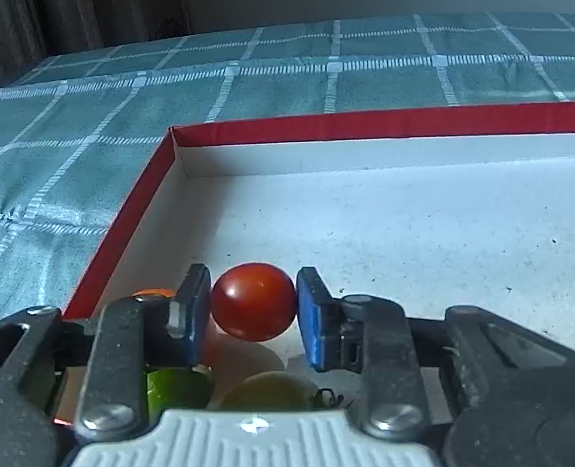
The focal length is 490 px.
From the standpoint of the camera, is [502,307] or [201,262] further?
[201,262]

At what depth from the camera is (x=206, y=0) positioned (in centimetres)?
115.8

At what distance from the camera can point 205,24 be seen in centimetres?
120.3

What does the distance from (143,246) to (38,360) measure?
157 mm

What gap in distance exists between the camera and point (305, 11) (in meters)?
1.11

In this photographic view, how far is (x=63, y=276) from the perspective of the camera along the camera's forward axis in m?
0.24

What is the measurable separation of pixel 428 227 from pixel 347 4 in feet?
3.24

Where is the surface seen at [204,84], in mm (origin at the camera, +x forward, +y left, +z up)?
(408, 72, 129)

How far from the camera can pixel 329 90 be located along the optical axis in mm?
370

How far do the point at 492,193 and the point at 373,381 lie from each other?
19.8cm

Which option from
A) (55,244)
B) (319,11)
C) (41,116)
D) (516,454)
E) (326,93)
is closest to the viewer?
(516,454)

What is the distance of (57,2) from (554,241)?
91.5cm

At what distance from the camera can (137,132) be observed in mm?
353

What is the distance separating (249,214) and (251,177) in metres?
0.03

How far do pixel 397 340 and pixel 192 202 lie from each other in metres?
0.20

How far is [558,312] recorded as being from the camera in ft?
0.60

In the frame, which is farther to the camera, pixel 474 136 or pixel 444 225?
pixel 474 136

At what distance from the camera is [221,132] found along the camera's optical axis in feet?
0.90

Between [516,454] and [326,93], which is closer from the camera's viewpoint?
[516,454]

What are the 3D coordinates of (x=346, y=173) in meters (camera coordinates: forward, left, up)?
(0.273, -0.033, 0.033)

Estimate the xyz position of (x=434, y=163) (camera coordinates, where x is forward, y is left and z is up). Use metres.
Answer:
(0.267, -0.083, 0.037)

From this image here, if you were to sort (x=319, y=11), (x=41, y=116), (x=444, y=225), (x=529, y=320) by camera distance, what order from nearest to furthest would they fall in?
(x=529, y=320)
(x=444, y=225)
(x=41, y=116)
(x=319, y=11)

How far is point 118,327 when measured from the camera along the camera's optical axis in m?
0.09
